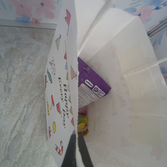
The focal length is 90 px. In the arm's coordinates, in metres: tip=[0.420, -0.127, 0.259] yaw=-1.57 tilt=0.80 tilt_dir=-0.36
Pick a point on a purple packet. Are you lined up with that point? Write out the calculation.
Purple packet: at (92, 85)
Going straight down, the gripper lands at: (52, 121)
Error right in the image ≈ 0.073 m
Error up in the image ≈ 0.083 m
Image right, in the arm's axes = (cos(yaw), sin(yaw)) = (cos(-1.57), sin(-1.57)) = (0.001, -1.000)
Image up, in the arm's axes = (-sin(yaw), cos(yaw)) = (1.000, 0.001)
Move = error right · image right + error up · image up = 0.073 · (0.001, -1.000) + 0.083 · (1.000, 0.001) = (0.083, -0.073) m
Goal = tip + move = (0.420, -0.127) + (0.083, -0.073) = (0.503, -0.200) m
Length of the move = √(0.083² + (-0.073)²) = 0.111 m
Lined up (within 0.02 m)? 0.111 ≥ 0.02, so no
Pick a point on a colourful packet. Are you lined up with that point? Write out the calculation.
Colourful packet: at (82, 122)
Going straight down, the gripper lands at: (52, 121)
Error right in the image ≈ 0.092 m
Error up in the image ≈ -0.006 m
Image right, in the arm's axes = (cos(yaw), sin(yaw)) = (cos(-1.57), sin(-1.57)) = (0.001, -1.000)
Image up, in the arm's axes = (-sin(yaw), cos(yaw)) = (1.000, 0.001)
Move = error right · image right + error up · image up = 0.092 · (0.001, -1.000) + (-0.006) · (1.000, 0.001) = (-0.006, -0.092) m
Goal = tip + move = (0.420, -0.127) + (-0.006, -0.092) = (0.414, -0.219) m
Length of the move = √((-0.006)² + (-0.092)²) = 0.092 m
Lined up (within 0.02 m)? 0.092 ≥ 0.02, so no
